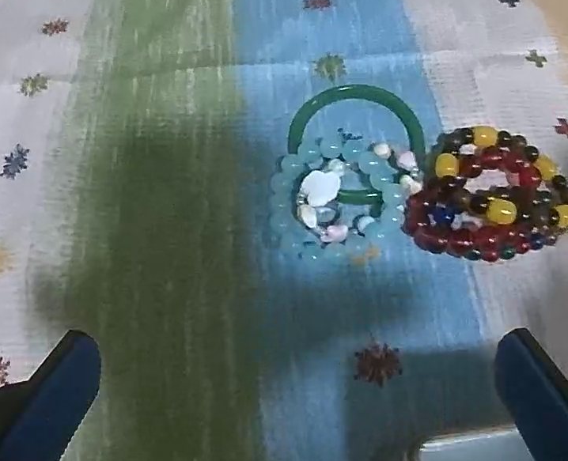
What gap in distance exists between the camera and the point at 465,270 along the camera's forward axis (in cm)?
23.2

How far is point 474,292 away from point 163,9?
268 millimetres

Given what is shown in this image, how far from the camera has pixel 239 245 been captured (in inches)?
9.29

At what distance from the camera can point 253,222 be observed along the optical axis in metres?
0.241

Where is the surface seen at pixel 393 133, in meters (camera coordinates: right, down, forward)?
(0.061, -0.054, 0.264)

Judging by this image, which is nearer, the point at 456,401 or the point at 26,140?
the point at 456,401

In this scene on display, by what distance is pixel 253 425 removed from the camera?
197mm

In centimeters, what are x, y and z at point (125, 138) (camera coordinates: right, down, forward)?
(-8.9, -5.1, 25.9)

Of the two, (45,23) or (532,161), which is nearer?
(532,161)

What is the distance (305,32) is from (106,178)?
0.155 metres

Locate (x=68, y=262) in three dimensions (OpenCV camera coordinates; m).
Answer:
(-0.107, 0.017, 0.226)

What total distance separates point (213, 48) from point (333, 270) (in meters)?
0.160

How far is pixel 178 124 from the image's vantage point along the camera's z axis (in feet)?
0.869

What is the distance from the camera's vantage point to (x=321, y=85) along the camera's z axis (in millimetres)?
277

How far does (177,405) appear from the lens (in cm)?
19.9

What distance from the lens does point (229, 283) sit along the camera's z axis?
22.7 cm

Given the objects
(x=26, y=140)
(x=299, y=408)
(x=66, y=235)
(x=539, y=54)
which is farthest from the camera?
(x=539, y=54)

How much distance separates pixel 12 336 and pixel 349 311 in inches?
6.50

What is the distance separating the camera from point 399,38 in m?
0.291

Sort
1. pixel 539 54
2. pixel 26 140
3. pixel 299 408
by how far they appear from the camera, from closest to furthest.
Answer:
pixel 299 408 < pixel 26 140 < pixel 539 54

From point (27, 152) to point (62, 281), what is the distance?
3.37 inches

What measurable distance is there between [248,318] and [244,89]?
0.135m

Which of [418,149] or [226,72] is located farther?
[226,72]
